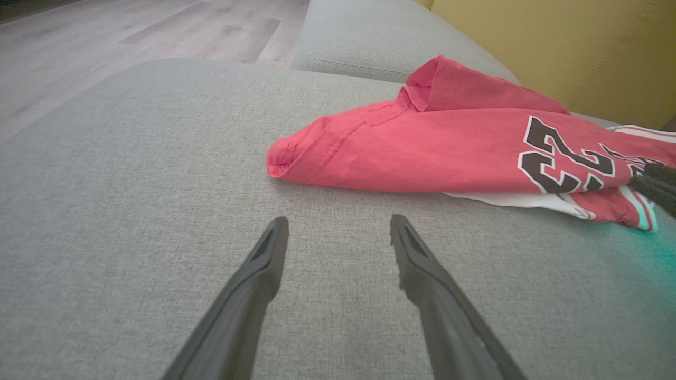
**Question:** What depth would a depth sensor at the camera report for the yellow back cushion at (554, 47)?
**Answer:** 573 millimeters

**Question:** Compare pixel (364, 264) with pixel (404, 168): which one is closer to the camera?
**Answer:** pixel (364, 264)

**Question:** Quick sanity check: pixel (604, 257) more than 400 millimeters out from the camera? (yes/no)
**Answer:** no

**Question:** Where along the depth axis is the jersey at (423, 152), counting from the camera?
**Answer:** 198 millimeters

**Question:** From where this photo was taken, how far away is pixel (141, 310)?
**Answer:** 126 millimeters

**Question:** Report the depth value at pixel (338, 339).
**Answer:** 130 millimeters

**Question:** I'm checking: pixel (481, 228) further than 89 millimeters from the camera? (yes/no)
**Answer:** yes

